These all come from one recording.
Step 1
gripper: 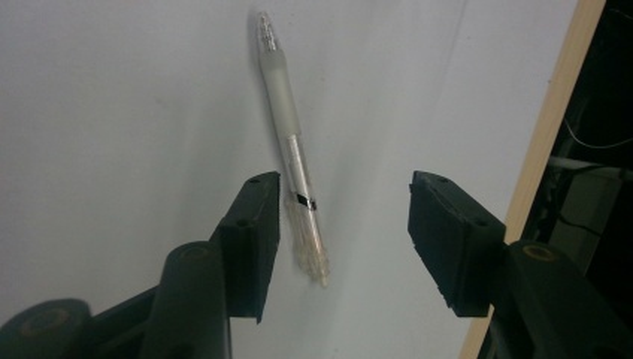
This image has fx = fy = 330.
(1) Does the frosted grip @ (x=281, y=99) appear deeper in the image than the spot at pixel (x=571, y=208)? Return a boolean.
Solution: False
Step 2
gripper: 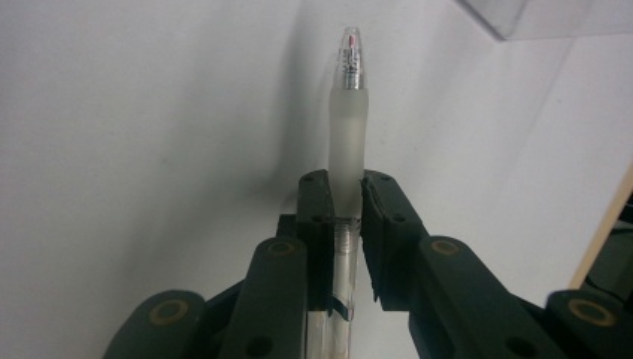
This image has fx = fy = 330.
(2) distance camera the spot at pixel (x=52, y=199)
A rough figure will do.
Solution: About 0.09 m
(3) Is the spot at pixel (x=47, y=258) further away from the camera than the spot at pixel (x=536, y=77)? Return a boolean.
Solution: False
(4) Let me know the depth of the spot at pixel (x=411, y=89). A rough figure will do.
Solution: About 0.12 m
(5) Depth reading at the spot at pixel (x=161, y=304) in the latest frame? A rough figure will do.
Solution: About 0.06 m
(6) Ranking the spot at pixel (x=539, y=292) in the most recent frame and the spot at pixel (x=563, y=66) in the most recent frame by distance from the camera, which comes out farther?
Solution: The spot at pixel (x=539, y=292) in the most recent frame
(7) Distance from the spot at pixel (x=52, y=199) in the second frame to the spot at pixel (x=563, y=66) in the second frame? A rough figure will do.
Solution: About 0.21 m
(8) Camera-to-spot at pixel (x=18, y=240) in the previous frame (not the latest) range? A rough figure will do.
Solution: About 0.12 m
